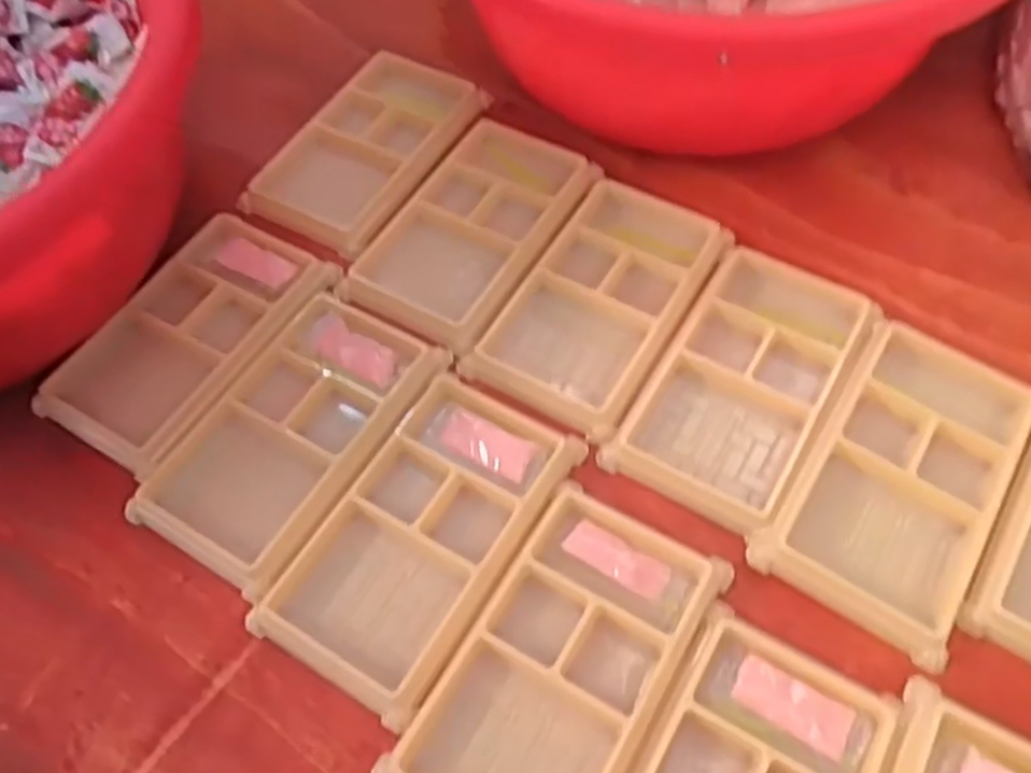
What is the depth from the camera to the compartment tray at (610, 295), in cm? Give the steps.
Opposite edges: (659, 198), (530, 405)
Physical span across the line of sight ≈ 12.0 cm
Apparent span = √((659 − 530)² + (405 − 198)²) = 244 px
Focal length ≈ 840 px
Distance = focal length × physical span ÷ apparent span = 840 × 12.0 ÷ 244 = 41.3 cm
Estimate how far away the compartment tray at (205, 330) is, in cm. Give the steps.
Opposite edges: (280, 239), (82, 440)
Physical span across the line of sight ≈ 13.4 cm
Apparent span = √((280 − 82)² + (440 − 239)²) = 282 px
Distance = focal length × physical span ÷ apparent span = 840 × 13.4 ÷ 282 = 39.9 cm
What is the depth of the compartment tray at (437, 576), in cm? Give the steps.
Opposite edges: (511, 409), (324, 675)
Physical span across the line of sight ≈ 13.5 cm
Apparent span = √((511 − 324)² + (675 − 409)²) = 325 px
Distance = focal length × physical span ÷ apparent span = 840 × 13.5 ÷ 325 = 34.9 cm
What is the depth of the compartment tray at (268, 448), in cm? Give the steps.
Opposite edges: (382, 320), (192, 555)
Physical span across the line of sight ≈ 13.3 cm
Apparent span = √((382 − 192)² + (555 − 320)²) = 302 px
Distance = focal length × physical span ÷ apparent span = 840 × 13.3 ÷ 302 = 37.0 cm
